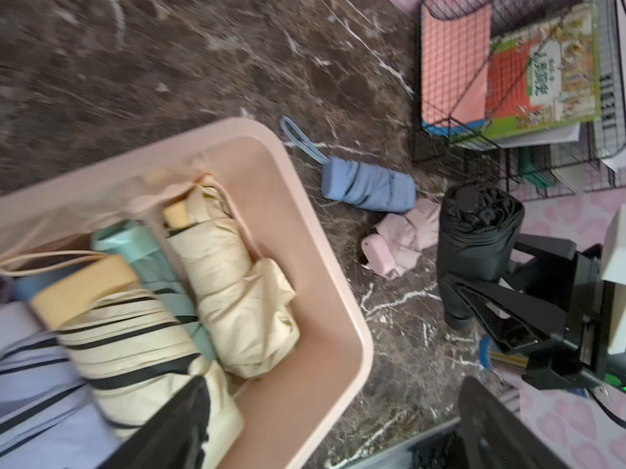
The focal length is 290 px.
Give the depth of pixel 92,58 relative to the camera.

26.9 cm

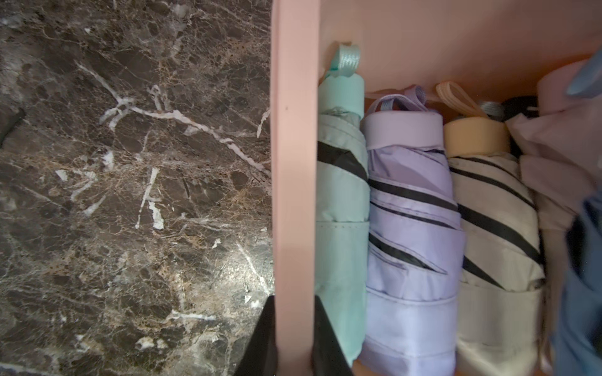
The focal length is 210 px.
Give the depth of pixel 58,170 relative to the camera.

18.2 cm

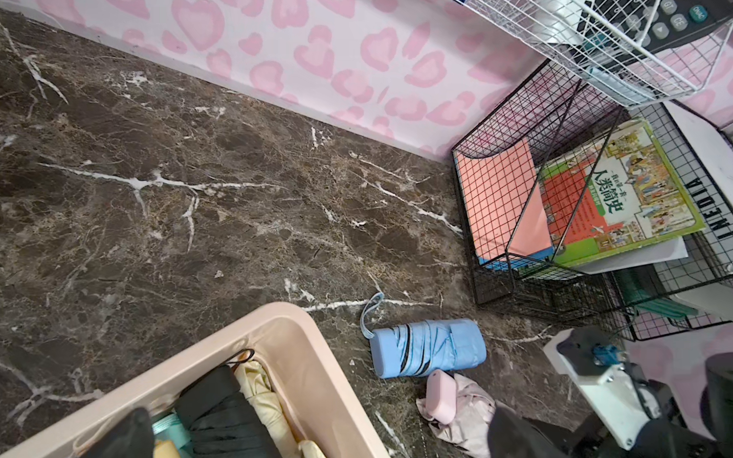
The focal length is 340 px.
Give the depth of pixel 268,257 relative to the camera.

42.0 cm

